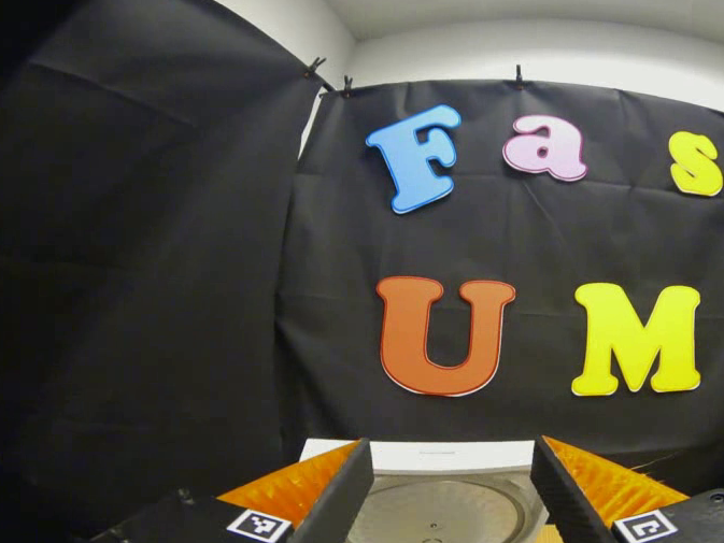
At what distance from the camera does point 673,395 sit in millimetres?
508

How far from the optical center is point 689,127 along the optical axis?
0.622 m

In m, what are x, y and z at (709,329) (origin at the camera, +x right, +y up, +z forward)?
(0.842, -0.156, 0.508)

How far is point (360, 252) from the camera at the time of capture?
0.899 metres

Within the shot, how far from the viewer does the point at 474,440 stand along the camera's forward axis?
684 millimetres

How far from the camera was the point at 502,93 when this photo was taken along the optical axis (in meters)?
0.884

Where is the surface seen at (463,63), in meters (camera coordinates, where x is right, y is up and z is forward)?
(0.413, 1.229, 1.417)

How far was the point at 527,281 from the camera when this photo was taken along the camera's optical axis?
29.46 inches

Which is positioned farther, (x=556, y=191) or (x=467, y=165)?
(x=467, y=165)

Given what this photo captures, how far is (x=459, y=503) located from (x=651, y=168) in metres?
1.021

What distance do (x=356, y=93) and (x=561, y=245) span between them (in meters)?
0.880

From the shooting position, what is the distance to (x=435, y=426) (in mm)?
729

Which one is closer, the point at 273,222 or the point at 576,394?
the point at 576,394

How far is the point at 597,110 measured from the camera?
0.758 meters

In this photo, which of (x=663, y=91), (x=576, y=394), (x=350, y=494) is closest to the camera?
(x=350, y=494)

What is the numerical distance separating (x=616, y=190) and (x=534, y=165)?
24.4cm

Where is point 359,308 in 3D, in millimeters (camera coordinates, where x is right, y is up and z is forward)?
(-7, -103, 861)

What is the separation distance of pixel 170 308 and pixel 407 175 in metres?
0.701

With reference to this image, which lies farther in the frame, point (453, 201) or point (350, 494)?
point (453, 201)

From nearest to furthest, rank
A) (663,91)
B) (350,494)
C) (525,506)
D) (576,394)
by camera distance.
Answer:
(350,494) < (525,506) < (576,394) < (663,91)

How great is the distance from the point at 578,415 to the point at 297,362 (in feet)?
2.338

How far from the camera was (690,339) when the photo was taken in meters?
0.531

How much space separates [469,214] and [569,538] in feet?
2.753
